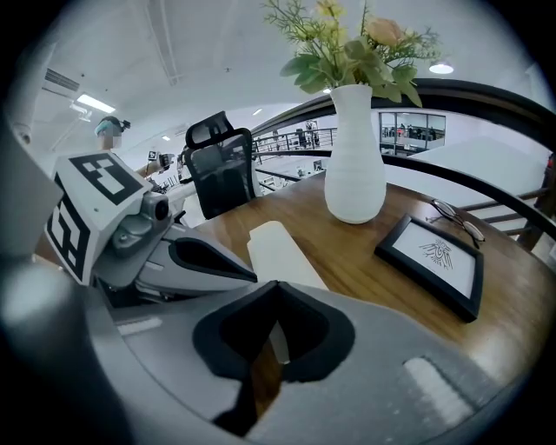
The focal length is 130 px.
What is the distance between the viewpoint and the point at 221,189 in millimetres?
798

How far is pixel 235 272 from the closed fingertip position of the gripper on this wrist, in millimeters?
38

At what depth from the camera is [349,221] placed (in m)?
0.195

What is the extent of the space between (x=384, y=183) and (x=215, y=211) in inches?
35.69

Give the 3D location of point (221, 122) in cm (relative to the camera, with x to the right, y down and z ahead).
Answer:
(-34.8, -58.7, 65.3)

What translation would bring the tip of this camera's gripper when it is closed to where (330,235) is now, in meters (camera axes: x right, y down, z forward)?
(0.088, -0.026, 0.087)

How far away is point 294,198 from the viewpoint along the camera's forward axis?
0.324 metres

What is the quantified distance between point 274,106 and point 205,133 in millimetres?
4483

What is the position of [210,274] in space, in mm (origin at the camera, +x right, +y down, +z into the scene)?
(-56, 46, 96)

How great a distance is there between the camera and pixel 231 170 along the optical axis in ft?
2.489

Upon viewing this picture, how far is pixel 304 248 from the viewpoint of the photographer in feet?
0.613

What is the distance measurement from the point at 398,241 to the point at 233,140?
864 mm

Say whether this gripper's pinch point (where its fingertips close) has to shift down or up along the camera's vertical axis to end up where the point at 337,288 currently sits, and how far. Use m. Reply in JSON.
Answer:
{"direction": "down", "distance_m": 0.023}

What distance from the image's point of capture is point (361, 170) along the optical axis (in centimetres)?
14.8

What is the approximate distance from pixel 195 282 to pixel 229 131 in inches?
33.77

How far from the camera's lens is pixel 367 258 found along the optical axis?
0.473 ft

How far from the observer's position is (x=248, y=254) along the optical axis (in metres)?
0.201

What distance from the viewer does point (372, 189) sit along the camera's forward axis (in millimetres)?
152

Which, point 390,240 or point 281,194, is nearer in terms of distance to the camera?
point 390,240

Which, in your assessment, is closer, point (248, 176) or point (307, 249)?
point (307, 249)

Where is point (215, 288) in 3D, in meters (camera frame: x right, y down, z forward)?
(-0.048, 0.054, 0.087)

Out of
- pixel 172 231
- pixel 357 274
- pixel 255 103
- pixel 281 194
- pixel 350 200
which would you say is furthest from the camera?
pixel 255 103

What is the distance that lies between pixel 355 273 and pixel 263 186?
4.562ft

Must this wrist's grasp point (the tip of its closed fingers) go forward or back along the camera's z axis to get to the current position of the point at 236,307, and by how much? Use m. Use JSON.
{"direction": "back", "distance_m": 0.043}

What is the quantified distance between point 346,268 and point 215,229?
278 mm

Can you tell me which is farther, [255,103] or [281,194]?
[255,103]

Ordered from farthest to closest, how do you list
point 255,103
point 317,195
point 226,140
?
point 255,103, point 226,140, point 317,195
